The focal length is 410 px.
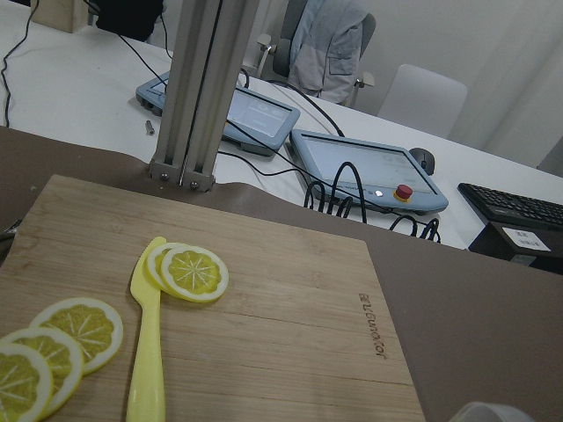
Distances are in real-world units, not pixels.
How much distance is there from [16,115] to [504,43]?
235.4cm

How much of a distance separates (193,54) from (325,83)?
1.873 metres

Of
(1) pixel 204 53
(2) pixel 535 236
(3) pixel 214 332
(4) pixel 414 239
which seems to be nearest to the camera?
(3) pixel 214 332

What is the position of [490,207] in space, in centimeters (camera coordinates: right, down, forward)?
(45.6, -1.2, 89.4)

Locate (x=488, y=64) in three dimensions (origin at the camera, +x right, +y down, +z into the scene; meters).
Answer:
(1.151, -0.830, 2.274)

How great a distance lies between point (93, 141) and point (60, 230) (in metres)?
0.379

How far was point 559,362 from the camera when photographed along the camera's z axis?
432 mm

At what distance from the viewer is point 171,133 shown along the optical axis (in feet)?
1.430

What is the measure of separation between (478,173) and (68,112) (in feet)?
3.225

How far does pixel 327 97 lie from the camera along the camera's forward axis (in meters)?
2.175

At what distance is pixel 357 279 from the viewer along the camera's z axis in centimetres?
42.4

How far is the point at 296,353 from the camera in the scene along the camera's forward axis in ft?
1.079

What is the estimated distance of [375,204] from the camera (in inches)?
27.31

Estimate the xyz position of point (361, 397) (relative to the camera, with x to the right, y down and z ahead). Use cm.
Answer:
(6.1, 14.3, 31.7)

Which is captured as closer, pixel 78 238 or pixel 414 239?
pixel 78 238

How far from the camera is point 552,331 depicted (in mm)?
474

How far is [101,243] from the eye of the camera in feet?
1.157

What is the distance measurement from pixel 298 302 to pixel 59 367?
0.195 m

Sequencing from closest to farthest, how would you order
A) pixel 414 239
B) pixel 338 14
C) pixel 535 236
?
pixel 414 239, pixel 535 236, pixel 338 14

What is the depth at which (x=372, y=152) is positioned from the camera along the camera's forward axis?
918 mm

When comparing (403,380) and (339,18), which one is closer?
(403,380)

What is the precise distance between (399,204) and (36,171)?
0.590 m

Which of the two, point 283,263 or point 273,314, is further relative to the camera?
point 283,263
